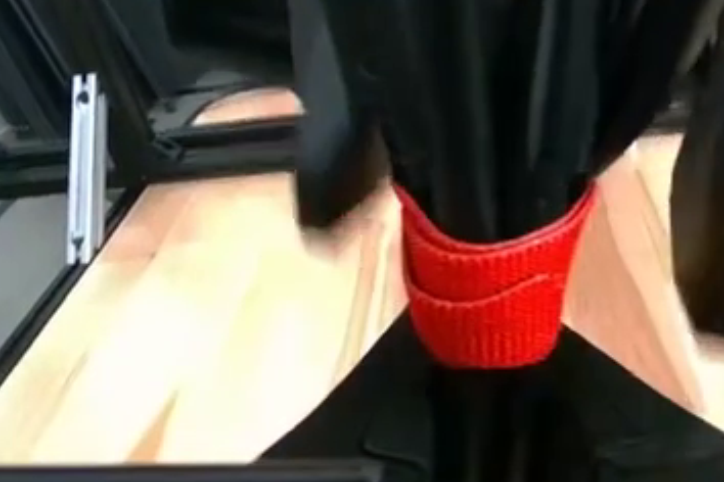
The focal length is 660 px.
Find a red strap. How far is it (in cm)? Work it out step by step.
Position in the image: (485, 288)
Endpoints: (405, 278), (567, 278)
Apparent span = 567 - 405 = 162 px
Real span: about 1.8 cm
Distance = focal length * real span / apparent span = 660 * 1.8 / 162 = 7.3 cm
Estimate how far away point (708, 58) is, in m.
0.073
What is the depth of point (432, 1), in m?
0.064
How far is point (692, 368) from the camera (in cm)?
32.8
